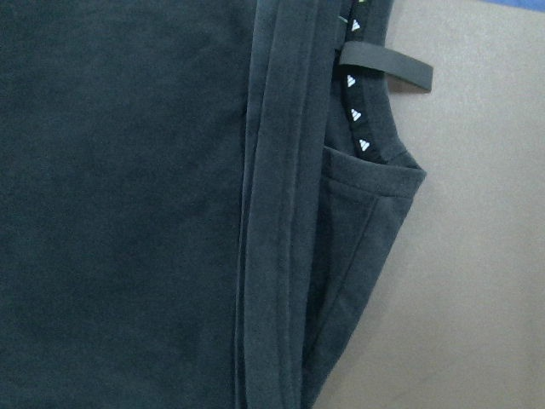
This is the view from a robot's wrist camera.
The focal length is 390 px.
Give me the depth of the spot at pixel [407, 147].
8.5 inches.
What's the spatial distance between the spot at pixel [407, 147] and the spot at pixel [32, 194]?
8.0 inches.
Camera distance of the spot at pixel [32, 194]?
8.3 inches.
